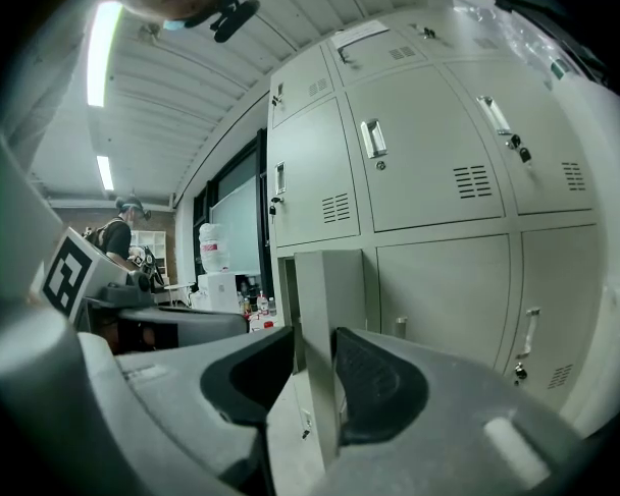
**Question:** Depth estimate for the point at <189, 290>, please. A rough figure will do.
**Answer:** 278 cm

**Question:** Depth estimate for the point at <211, 146>, please. A rough figure will do.
**Answer:** 190 cm

**Question:** Depth estimate for the point at <277, 271>, please. A rough figure will do.
**Answer:** 47 cm

**Question:** Depth estimate for the point at <445, 253>, please. A rough figure will do.
**Answer:** 23 cm

**Question:** Depth estimate for the point at <429, 150>, please. A rough figure will do.
**Answer:** 23 cm

